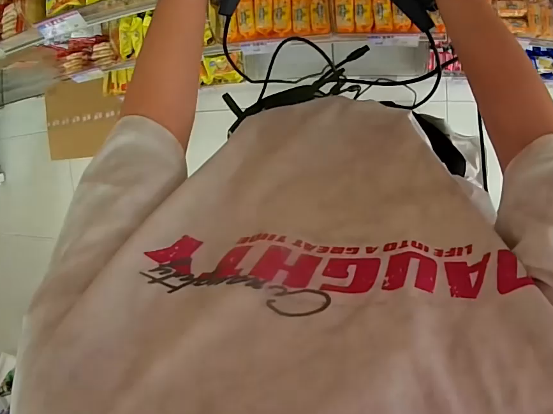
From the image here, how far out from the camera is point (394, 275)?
249 mm

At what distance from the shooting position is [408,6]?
1.207ft

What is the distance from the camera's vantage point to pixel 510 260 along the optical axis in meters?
0.239

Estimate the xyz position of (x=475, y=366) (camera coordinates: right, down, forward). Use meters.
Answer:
(0.110, 0.091, 0.186)

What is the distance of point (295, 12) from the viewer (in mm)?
724

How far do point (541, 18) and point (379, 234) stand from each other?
2.304 ft

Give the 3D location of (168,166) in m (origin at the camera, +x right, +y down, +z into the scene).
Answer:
(-0.092, -0.033, 0.323)

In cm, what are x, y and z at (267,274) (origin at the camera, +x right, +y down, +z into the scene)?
(-0.6, 4.4, 25.7)

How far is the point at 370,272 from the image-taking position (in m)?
0.260

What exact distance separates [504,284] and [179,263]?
0.224 meters

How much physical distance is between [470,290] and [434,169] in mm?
154

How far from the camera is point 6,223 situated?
180.6 centimetres

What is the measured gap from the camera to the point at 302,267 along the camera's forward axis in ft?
0.880

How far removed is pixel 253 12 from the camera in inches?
29.00

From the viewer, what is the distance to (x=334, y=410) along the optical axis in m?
0.170
